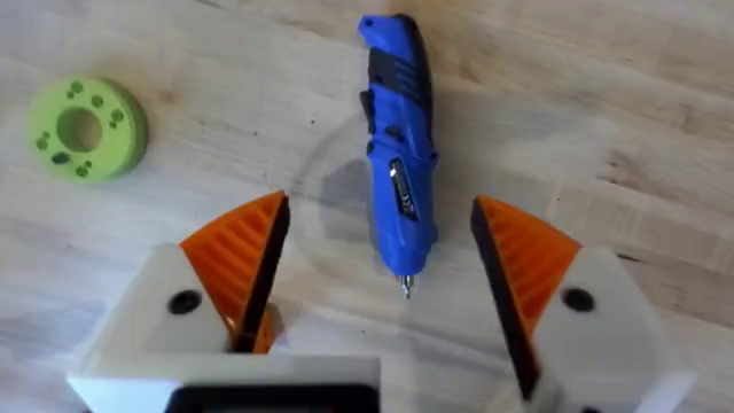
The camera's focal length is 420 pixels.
the lime-green disc span across (centimetres)	9
the blue screwdriver seen at 396,99 / the lime-green disc seen at 87,131 distance (centimetres)	26
depth of the blue screwdriver (centimetres)	31
